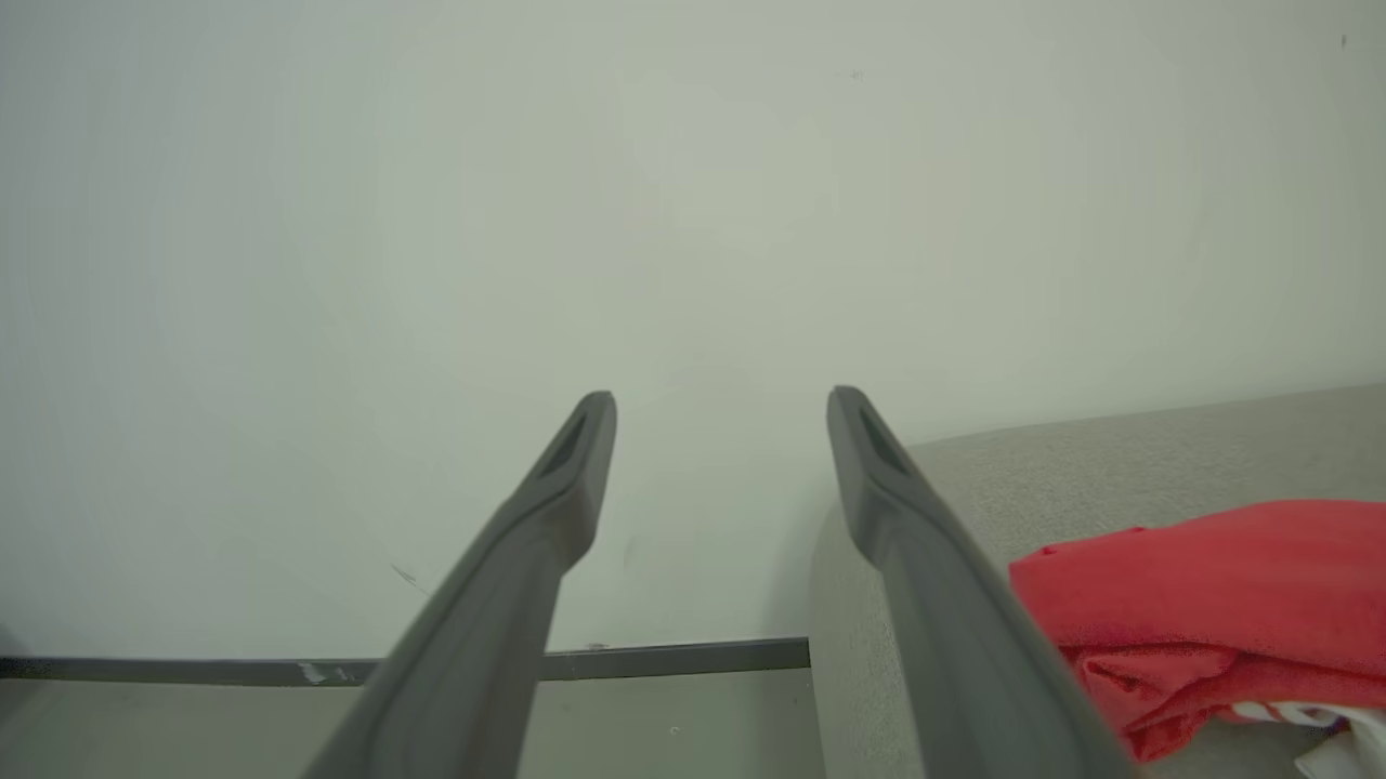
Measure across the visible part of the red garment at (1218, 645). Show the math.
Real span ≈ 6.3 cm
Opposite edges: (1193, 520), (1234, 719)
Apparent span = sqrt((1234 - 1193)^2 + (719 - 520)^2) = 203 px
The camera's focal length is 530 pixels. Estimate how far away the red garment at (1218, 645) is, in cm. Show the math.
Depth = focal length * real span / apparent span = 530 * 6.3 / 203 = 16.4 cm
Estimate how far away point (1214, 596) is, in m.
0.159
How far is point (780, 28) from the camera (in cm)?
32.9
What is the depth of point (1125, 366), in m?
0.415
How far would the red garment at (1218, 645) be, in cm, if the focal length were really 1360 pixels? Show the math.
Depth = focal length * real span / apparent span = 1360 * 6.3 / 203 = 42.2 cm
